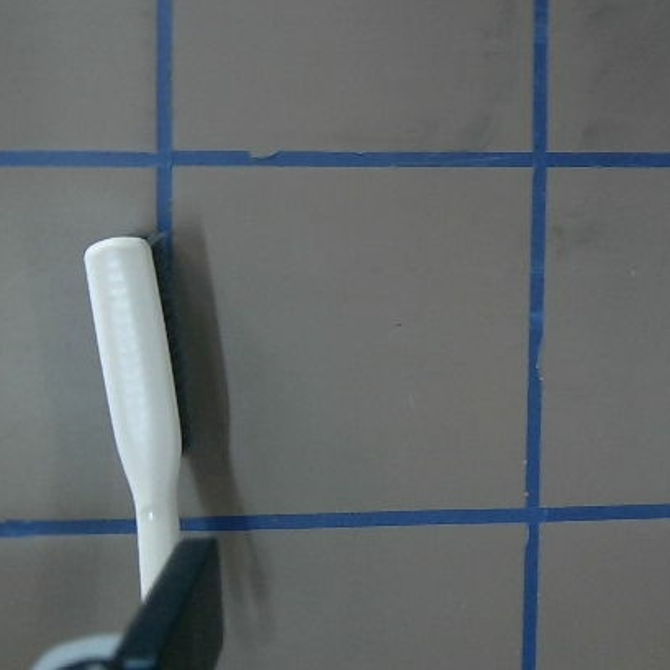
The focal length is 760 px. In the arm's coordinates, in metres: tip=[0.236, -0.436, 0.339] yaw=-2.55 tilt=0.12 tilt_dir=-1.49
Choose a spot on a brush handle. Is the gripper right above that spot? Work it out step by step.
Brush handle: at (120, 269)
Spot straight below the gripper: (382, 371)
Gap right in the picture ≈ -0.151 m
Gap up in the picture ≈ 0.069 m
Picture right, in the arm's axes = (cos(yaw), sin(yaw)) = (cos(-2.55), sin(-2.55)) = (-0.830, -0.558)
Picture up, in the arm's axes = (-sin(yaw), cos(yaw)) = (0.558, -0.830)
Move = gap right × picture right + gap up × picture up = -0.151 × (-0.830, -0.558) + 0.069 × (0.558, -0.830) = (0.164, 0.027) m
New position = tip + move = (0.236, -0.436) + (0.164, 0.027) = (0.400, -0.409) m
Distance to move = √(0.164² + 0.027²) = 0.166 m
Lined up (within 0.02 m)? 0.166 ≥ 0.02, so no
